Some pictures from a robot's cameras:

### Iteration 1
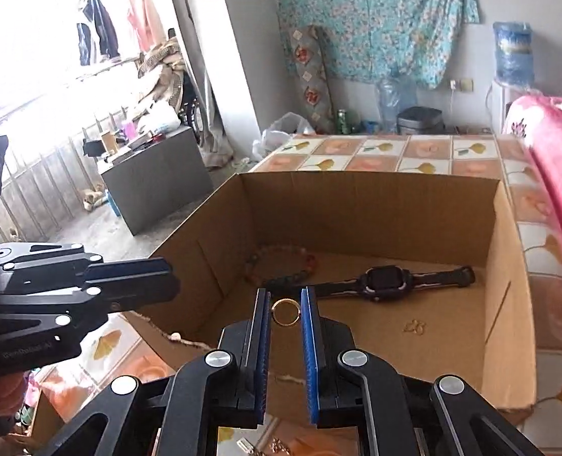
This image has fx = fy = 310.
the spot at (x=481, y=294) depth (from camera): 0.265 m.
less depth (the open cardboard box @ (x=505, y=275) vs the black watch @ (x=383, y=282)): The open cardboard box.
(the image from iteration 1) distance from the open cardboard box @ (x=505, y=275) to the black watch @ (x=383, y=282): 0.130 m.
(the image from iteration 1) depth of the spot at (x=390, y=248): 0.334 m.

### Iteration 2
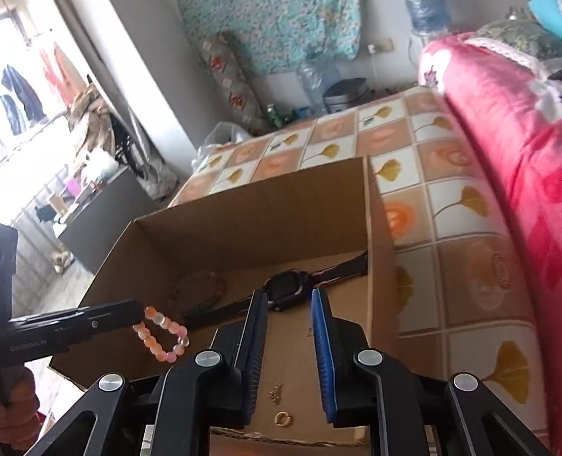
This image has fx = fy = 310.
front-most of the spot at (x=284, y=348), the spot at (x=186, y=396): The spot at (x=186, y=396).
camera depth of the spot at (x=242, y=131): 1.914 m.
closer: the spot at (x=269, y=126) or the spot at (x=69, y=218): The spot at (x=69, y=218).
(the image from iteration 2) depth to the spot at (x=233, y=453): 0.216 m.
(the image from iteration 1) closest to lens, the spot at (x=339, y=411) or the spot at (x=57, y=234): The spot at (x=339, y=411).
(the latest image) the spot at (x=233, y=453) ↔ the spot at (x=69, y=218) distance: 1.596 m.
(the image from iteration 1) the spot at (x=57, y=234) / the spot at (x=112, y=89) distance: 1.312 m.
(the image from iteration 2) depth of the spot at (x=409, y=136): 0.439 m.
